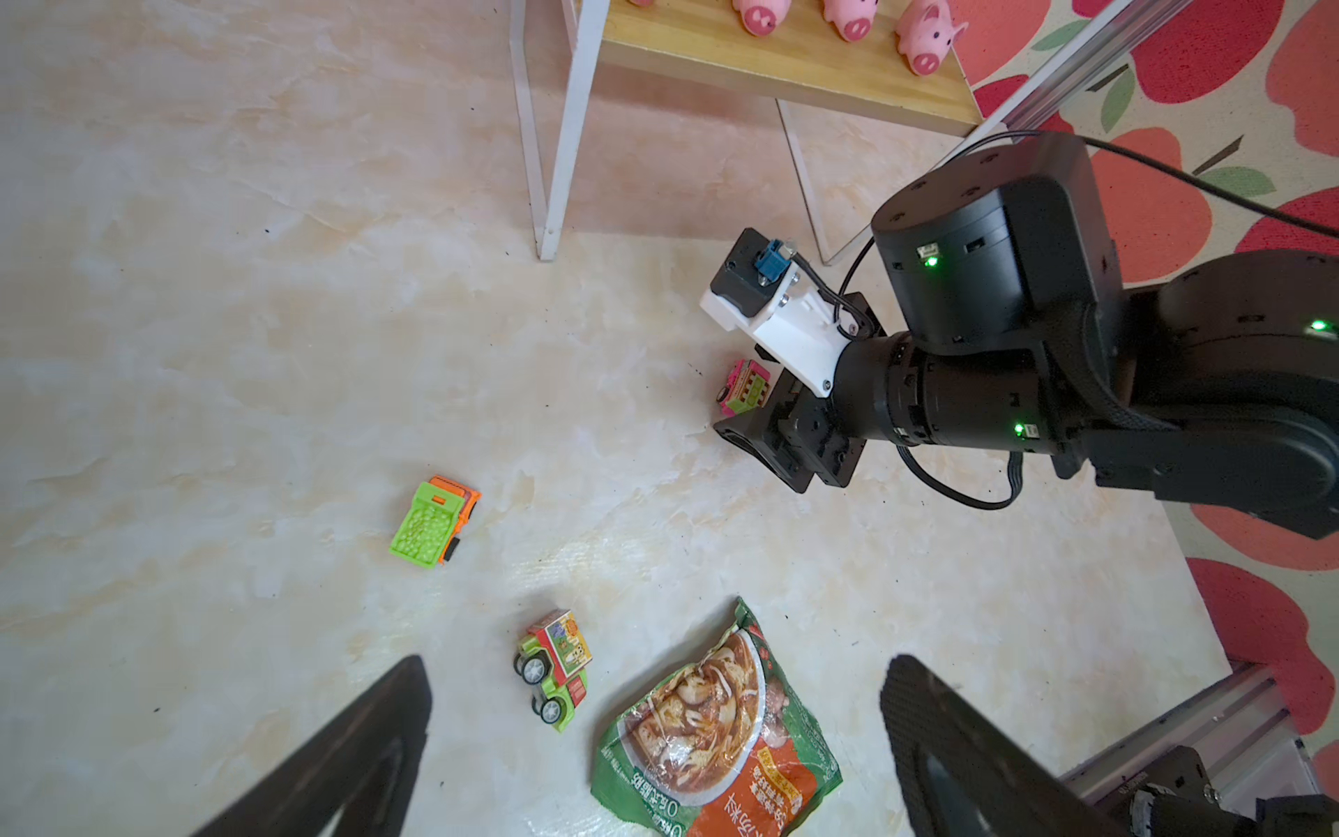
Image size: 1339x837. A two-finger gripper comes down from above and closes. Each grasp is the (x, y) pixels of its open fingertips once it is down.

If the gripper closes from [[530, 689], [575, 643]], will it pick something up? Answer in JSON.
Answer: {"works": false, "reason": "too_narrow"}

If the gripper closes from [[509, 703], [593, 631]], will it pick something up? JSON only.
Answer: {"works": true}

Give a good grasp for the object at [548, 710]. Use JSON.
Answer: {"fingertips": [[506, 703], [597, 632]]}

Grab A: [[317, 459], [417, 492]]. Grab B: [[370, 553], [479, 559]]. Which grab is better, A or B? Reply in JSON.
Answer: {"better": "B", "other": "finger_hits_object"}

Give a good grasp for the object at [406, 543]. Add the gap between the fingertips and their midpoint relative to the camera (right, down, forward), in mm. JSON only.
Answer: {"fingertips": [[393, 506], [480, 540]], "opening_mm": 52, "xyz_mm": [-130, 63, 275]}

